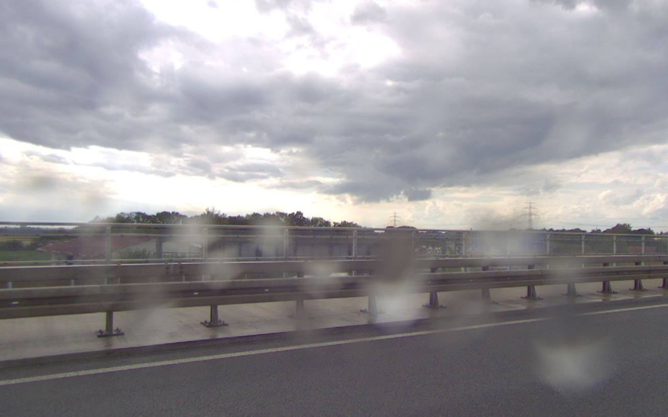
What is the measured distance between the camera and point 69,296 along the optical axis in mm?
5665

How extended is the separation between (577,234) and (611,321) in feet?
31.2

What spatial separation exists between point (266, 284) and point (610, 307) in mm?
6380

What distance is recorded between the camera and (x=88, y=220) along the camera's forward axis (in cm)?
892

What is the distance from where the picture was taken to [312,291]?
7272mm

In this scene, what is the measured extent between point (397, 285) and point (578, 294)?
4460 mm

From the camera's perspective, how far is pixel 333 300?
29.0 ft

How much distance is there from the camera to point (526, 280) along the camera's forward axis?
9.94 m

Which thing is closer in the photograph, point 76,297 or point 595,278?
point 76,297

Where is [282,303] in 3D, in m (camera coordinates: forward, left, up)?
(8.27, 0.86, -1.52)

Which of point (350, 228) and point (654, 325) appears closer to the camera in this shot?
point (654, 325)

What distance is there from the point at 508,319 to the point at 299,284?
3.36 metres

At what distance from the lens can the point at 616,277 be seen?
1395 centimetres

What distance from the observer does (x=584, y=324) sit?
743 centimetres

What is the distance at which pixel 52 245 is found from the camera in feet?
28.2

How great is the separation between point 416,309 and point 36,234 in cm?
653

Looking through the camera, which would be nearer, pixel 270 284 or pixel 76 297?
pixel 76 297

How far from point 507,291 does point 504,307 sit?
193 centimetres

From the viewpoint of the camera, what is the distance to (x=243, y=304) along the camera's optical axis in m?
8.06

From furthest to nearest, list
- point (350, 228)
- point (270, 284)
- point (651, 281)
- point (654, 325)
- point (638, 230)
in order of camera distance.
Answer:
point (638, 230)
point (651, 281)
point (350, 228)
point (654, 325)
point (270, 284)

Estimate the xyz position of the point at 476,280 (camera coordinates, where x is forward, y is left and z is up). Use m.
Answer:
(9.12, -2.57, -1.25)

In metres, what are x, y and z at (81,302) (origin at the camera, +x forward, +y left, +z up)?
(5.66, 2.88, -1.03)

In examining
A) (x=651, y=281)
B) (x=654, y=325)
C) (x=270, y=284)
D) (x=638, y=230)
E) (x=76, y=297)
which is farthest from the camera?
(x=638, y=230)
